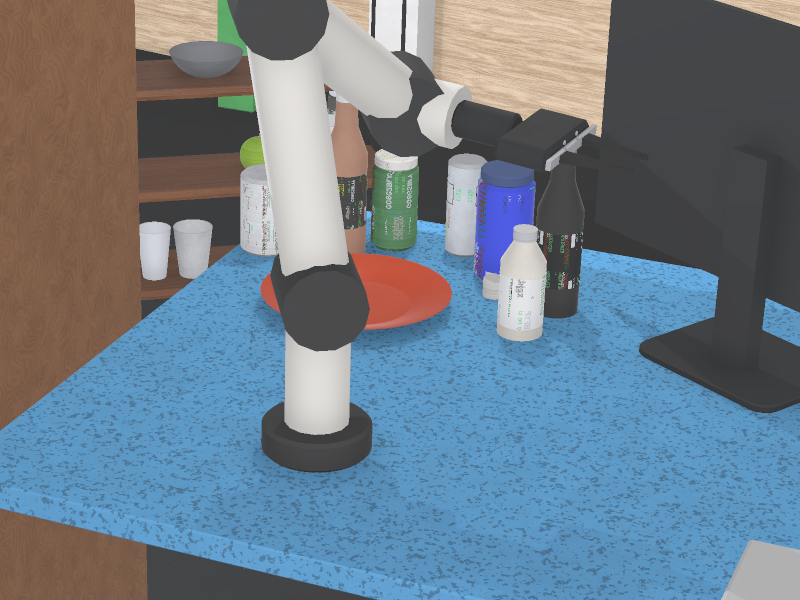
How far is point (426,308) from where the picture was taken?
8.4 ft.

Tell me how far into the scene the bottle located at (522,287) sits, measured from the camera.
8.2 ft.

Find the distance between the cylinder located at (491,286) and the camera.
8.6 ft.

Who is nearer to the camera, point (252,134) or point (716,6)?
Point (716,6).

